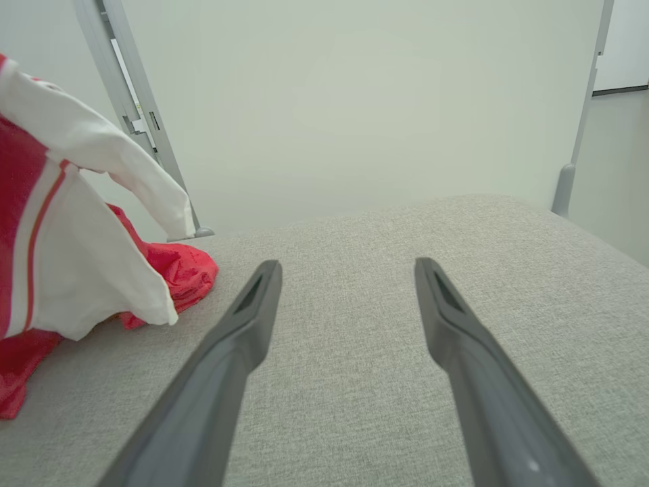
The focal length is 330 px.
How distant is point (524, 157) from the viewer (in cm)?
80.4

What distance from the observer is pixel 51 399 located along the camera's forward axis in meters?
0.238

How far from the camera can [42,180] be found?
0.680ft

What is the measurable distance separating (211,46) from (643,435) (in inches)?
29.43

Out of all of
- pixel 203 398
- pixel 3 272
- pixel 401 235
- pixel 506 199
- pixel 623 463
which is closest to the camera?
pixel 203 398

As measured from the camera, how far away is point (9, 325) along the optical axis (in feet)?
0.724

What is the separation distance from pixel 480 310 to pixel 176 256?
0.903ft

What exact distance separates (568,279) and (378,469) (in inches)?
9.09

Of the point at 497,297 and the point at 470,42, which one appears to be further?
the point at 470,42

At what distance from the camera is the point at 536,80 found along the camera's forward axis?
71.8 centimetres

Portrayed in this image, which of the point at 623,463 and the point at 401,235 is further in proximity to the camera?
the point at 401,235

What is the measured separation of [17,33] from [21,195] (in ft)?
1.970

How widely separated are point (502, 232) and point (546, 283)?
0.093 m

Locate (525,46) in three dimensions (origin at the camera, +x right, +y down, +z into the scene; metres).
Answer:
(0.427, -0.419, 0.681)

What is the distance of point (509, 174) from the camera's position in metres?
0.818

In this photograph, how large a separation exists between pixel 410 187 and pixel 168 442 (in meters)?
0.799

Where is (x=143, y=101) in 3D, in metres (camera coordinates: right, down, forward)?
(-0.346, -0.272, 0.642)

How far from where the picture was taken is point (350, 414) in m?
0.203

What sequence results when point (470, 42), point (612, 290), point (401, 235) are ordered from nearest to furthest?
1. point (612, 290)
2. point (401, 235)
3. point (470, 42)

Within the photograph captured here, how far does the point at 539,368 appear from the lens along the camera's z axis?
0.212 meters

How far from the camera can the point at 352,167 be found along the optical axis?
2.484 feet

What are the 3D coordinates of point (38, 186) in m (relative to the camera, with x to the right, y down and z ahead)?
(-0.178, -0.036, 0.208)
